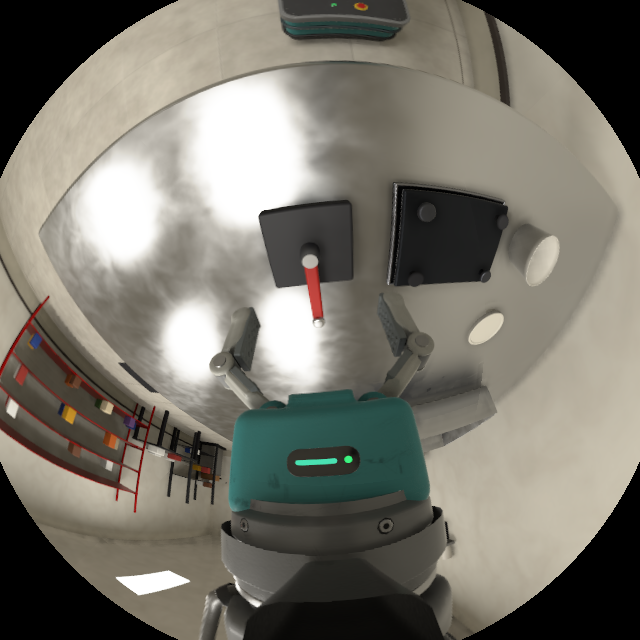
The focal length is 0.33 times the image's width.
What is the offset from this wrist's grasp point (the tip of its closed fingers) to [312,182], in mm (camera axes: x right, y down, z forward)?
(-6, -139, 70)

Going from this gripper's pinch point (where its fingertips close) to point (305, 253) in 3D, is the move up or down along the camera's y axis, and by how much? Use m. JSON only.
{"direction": "up", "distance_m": 0.060}

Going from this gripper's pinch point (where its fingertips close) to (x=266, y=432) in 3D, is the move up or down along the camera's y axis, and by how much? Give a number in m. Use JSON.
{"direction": "down", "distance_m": 0.039}

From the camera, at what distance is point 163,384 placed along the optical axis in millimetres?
490

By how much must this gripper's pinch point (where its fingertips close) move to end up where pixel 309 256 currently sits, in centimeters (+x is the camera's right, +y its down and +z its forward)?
(-0.9, -5.6, 8.2)

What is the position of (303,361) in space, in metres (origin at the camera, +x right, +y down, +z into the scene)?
(-0.033, 0.082, 0.413)

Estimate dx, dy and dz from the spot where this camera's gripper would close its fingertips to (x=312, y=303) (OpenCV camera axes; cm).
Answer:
(-0.7, -1.3, 12.7)

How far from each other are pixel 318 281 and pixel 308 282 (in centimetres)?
1.1

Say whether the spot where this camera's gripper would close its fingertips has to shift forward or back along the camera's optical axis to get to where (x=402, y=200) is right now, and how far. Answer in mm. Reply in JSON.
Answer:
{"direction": "forward", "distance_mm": 68}

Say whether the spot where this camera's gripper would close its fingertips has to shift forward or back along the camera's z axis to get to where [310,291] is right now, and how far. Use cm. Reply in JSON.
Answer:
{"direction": "forward", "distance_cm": 11.4}

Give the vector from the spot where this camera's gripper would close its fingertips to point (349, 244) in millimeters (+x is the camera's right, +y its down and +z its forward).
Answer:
(35, -78, 105)

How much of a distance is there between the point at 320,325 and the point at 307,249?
10.0 cm

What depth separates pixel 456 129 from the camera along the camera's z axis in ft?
0.43

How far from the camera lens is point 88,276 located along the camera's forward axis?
22.0cm

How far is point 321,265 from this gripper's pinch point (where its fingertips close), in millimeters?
136

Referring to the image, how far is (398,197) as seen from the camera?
20.0 centimetres

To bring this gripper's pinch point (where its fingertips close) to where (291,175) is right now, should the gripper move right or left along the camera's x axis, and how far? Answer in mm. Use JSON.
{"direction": "left", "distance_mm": 28}

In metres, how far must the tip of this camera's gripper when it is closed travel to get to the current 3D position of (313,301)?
0.13

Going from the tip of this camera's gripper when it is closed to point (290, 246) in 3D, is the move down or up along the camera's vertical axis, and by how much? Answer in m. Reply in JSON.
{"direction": "up", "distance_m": 0.075}
